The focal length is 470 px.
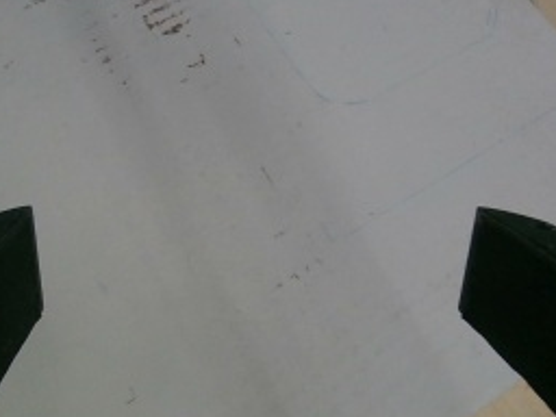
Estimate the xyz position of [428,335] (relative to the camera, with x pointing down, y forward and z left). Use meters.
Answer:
(0.075, 0.298, -0.087)

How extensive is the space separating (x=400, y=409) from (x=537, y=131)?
0.218m

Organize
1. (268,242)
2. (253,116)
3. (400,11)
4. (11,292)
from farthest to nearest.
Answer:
(400,11)
(253,116)
(268,242)
(11,292)

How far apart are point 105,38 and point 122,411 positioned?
9.74 inches

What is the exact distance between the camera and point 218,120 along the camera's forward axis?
31.7 centimetres

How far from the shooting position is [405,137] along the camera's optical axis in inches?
13.37

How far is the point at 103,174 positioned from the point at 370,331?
7.47 inches

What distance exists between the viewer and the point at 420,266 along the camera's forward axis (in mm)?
311

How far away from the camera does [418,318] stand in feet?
0.984

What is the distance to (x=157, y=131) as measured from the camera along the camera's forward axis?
30.6 centimetres

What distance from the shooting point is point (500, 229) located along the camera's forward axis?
0.092 meters

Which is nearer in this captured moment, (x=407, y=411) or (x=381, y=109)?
(x=407, y=411)

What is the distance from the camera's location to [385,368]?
0.286 metres

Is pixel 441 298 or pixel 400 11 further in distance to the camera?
pixel 400 11

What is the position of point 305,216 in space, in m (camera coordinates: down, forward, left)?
(0.005, 0.307, -0.016)

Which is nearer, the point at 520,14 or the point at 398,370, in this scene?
the point at 398,370

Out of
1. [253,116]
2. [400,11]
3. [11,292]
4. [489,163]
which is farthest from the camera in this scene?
[400,11]

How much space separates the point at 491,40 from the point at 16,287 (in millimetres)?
393

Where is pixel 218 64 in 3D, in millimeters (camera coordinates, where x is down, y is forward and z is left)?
(-103, 331, 43)

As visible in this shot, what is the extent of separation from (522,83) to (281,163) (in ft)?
0.639

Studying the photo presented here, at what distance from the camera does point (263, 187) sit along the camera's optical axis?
1.009 feet

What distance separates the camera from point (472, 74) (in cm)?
36.8

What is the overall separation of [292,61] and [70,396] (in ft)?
0.857
